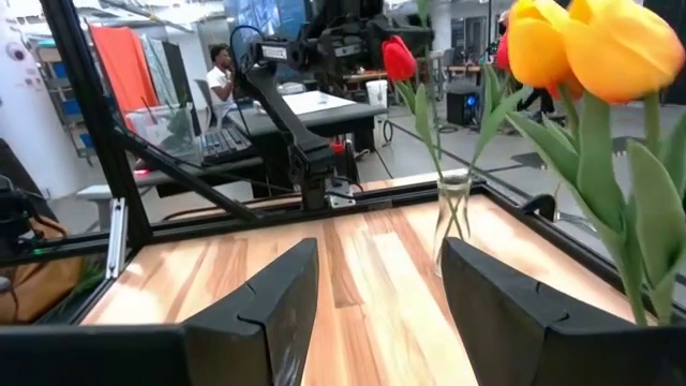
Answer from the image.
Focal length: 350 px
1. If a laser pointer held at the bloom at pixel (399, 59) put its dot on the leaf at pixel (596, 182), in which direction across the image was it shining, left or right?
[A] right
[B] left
A
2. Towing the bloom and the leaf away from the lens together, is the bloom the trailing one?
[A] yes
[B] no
B
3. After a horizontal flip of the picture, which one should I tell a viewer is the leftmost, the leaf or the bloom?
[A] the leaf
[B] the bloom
A
